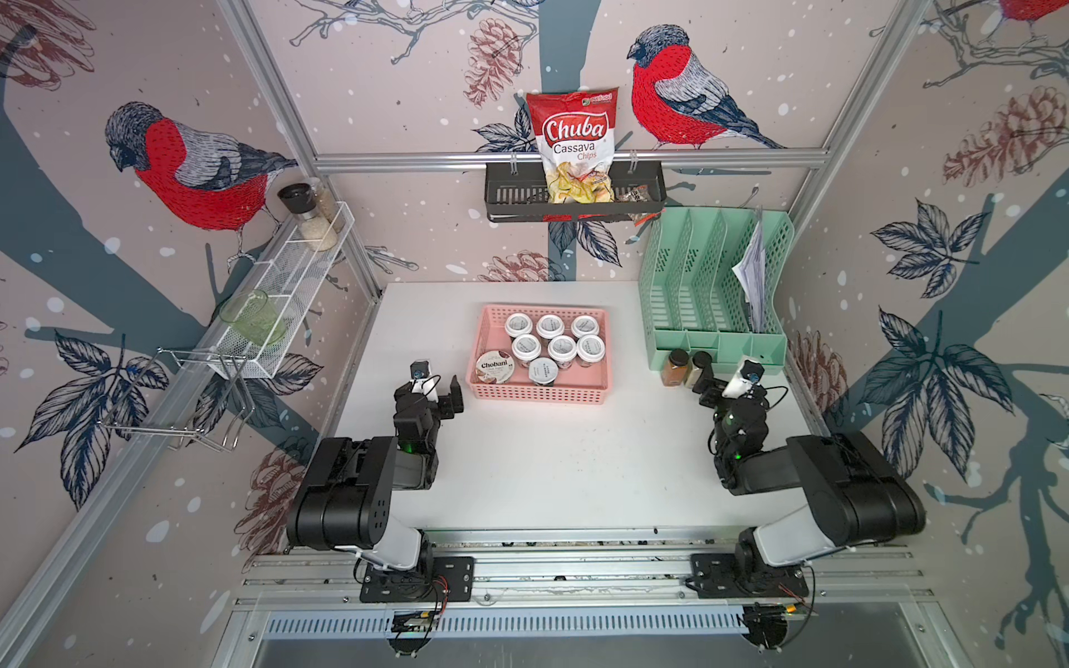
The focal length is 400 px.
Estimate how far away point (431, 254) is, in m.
1.192
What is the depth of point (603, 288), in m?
1.236
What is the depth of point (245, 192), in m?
0.780
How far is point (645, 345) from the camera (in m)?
1.096
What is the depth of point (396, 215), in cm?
109.4
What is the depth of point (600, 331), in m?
1.043
